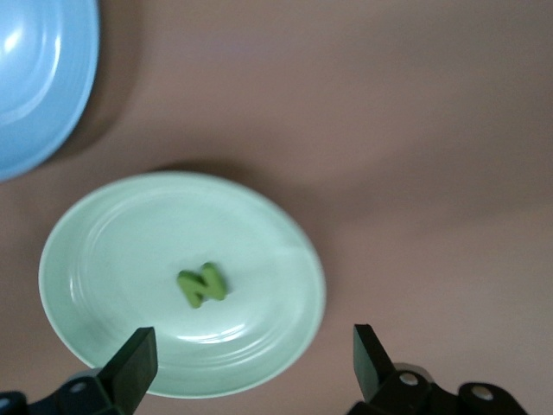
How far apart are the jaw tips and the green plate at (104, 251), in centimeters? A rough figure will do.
13 cm.
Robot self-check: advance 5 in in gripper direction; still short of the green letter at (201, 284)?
No.
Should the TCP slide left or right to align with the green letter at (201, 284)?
Left.
